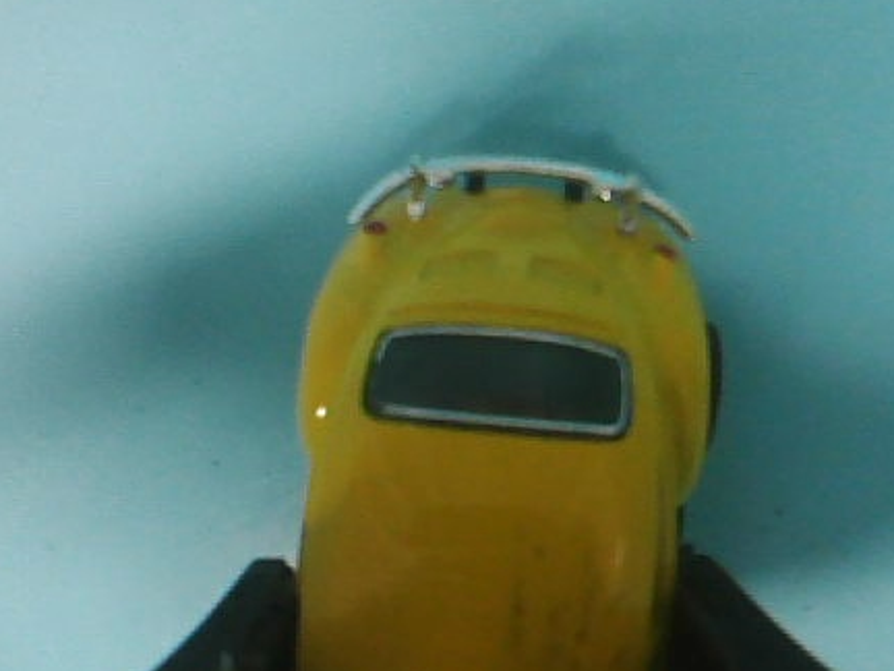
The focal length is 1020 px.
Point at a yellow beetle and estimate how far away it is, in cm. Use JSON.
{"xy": [510, 371], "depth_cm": 9.5}
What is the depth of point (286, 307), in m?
0.136
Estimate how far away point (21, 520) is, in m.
0.146
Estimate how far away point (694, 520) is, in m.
0.137
